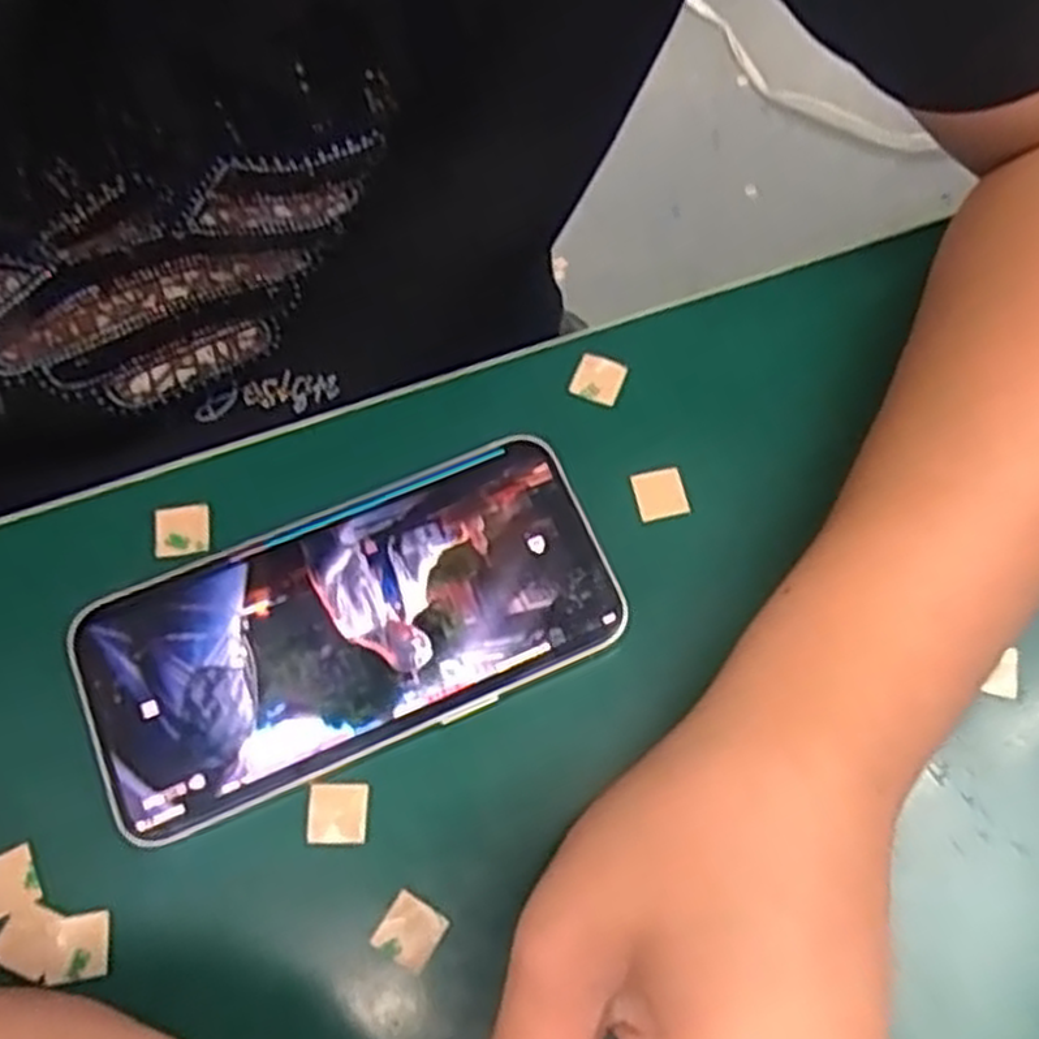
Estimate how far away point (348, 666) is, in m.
0.27
